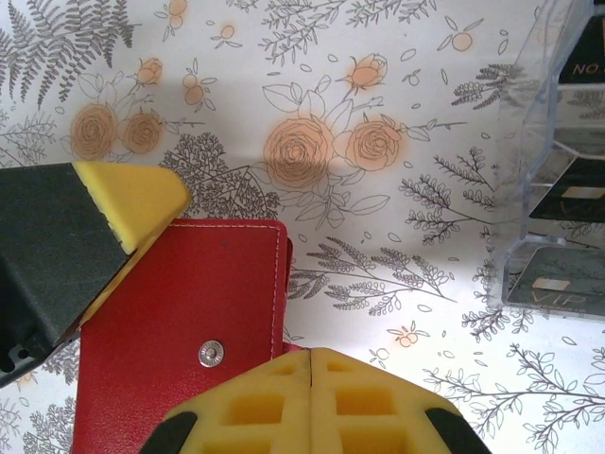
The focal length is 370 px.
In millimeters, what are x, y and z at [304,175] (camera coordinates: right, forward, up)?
(0, 200, 28)

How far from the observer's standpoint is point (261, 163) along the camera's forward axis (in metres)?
0.208

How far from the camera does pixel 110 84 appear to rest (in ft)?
0.803

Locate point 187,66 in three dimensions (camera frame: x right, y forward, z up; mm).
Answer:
(-73, 227, 99)

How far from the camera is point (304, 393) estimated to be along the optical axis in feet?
0.225

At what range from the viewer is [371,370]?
0.257 feet

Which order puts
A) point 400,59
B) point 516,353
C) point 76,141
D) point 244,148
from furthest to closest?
1. point 76,141
2. point 244,148
3. point 400,59
4. point 516,353

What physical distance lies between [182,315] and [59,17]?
0.261m

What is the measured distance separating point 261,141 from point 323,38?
66 mm

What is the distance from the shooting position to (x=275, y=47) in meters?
0.210

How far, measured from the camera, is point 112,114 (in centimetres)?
24.2

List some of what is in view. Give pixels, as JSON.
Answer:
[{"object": "tray", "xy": [527, 123]}]

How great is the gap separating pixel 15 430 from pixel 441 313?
0.954ft

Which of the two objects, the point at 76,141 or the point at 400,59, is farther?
the point at 76,141

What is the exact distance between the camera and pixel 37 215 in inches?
4.43

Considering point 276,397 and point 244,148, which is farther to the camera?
point 244,148

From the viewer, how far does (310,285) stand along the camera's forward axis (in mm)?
195

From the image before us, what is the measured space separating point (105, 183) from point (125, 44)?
0.171 m
